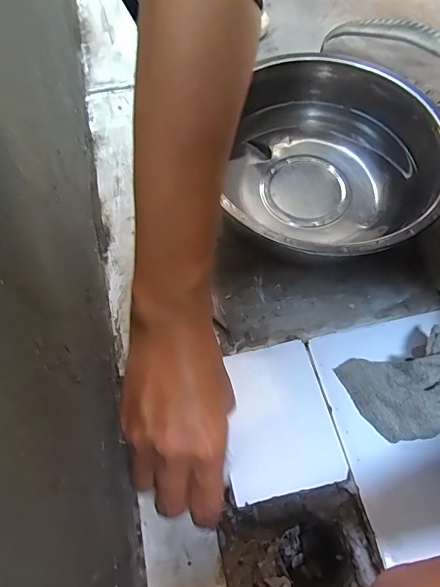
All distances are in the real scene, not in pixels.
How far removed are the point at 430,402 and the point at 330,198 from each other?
8.40 inches

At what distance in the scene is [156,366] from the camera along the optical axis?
240 millimetres

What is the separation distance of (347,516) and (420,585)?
0.502ft

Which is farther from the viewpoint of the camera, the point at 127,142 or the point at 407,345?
the point at 127,142

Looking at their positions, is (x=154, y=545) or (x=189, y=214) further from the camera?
(x=154, y=545)

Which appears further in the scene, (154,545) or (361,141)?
(361,141)

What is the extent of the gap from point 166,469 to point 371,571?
0.627ft

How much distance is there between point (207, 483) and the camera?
0.768 feet

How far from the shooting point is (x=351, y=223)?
0.396 metres

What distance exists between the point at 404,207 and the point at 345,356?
162 millimetres

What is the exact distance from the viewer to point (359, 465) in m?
0.314

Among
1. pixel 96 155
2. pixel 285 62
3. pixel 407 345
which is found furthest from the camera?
pixel 96 155

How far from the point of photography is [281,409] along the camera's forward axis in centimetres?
33.8

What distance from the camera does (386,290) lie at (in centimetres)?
38.4

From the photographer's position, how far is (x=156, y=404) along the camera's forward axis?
234mm

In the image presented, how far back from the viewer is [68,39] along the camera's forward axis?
1.669ft

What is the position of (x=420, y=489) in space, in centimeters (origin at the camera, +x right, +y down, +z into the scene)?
(15.3, 15.0, 30.6)

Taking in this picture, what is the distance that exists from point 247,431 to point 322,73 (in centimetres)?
35.8

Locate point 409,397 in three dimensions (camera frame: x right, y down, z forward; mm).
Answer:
(147, 81, 311)

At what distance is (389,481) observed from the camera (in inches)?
12.17

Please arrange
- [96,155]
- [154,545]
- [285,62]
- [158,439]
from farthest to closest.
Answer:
[96,155]
[285,62]
[154,545]
[158,439]

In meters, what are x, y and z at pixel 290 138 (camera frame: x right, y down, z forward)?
(0.076, -0.169, 0.433)

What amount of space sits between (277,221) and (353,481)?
0.785ft
